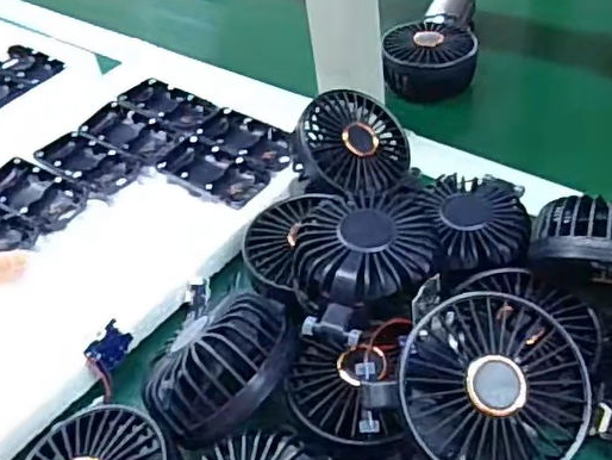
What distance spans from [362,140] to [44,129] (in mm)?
297

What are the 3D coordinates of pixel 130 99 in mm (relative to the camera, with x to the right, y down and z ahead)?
(-160, -120, 632)

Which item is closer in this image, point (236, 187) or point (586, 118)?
point (236, 187)

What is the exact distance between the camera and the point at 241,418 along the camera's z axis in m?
0.352

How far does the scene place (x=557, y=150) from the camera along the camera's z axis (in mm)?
1078

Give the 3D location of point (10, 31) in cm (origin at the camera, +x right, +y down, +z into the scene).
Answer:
(-33.7, -22.7, 78.7)

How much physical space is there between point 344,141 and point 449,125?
20.9 centimetres

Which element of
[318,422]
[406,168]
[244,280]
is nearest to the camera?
[318,422]

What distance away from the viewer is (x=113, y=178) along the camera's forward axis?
21.97 inches

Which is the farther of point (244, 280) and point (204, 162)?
point (204, 162)

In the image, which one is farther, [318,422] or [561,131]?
[561,131]

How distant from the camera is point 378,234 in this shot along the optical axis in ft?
1.269

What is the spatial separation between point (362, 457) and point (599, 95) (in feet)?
2.662

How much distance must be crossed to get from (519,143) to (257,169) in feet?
2.276

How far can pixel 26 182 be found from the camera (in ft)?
1.853

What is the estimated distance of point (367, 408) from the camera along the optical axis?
332 mm

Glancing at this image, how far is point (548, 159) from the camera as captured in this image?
43.31 inches

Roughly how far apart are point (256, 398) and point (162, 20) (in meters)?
1.587

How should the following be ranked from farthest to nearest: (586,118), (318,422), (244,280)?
(586,118)
(244,280)
(318,422)

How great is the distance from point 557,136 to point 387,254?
78.7 cm

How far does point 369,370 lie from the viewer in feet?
1.118

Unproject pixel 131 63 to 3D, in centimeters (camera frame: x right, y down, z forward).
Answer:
(-17.5, -16.8, 69.1)

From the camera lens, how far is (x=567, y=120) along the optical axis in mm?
1039
